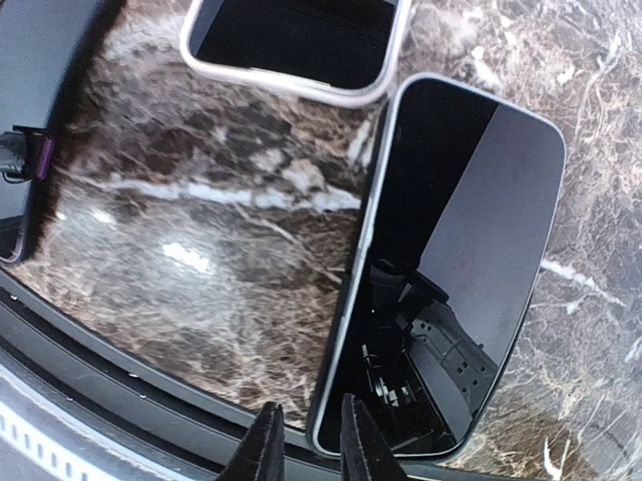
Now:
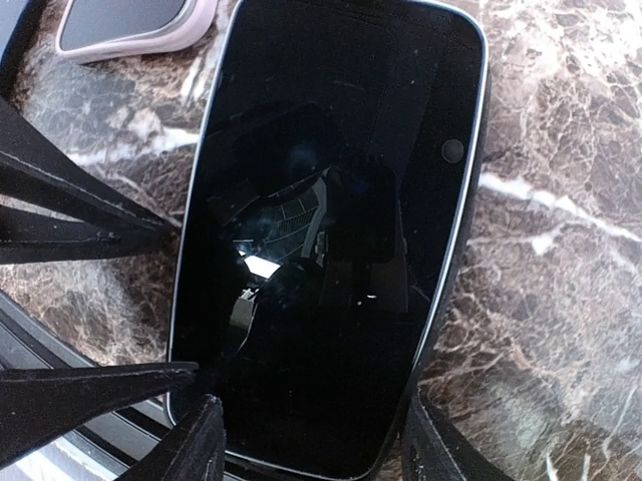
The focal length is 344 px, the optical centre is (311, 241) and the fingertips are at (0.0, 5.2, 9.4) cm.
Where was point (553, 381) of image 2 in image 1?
[559, 391]
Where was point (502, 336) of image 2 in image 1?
[538, 363]
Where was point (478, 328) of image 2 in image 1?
[527, 358]
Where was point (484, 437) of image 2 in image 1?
[514, 427]
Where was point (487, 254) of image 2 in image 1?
[542, 313]
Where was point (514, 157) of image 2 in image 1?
[570, 251]
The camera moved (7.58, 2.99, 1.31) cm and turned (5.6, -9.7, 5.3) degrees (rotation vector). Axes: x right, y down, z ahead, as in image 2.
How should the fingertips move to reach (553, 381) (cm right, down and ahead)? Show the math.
In image 1: (559, 391)
Lens distortion: too large to triangulate
Depth by eye ≈ 9.2 cm
Right of the camera ≈ 8.4 cm
Down from the camera ≈ 4.9 cm
From the fingertips = (right, down, depth) - fingertips = (8.4, 4.9, 9.2) - (0.0, 5.2, 9.4) = (8.4, -0.3, -0.2) cm
Between the fingers? no
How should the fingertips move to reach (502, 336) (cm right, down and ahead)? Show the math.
In image 1: (538, 363)
Lens distortion: too large to triangulate
Depth by eye ≈ 9.4 cm
Right of the camera ≈ 6.0 cm
Down from the camera ≈ 3.0 cm
From the fingertips = (right, down, depth) - fingertips = (6.0, 3.0, 9.4) - (0.0, 5.2, 9.4) = (6.0, -2.2, 0.0) cm
Between the fingers? no
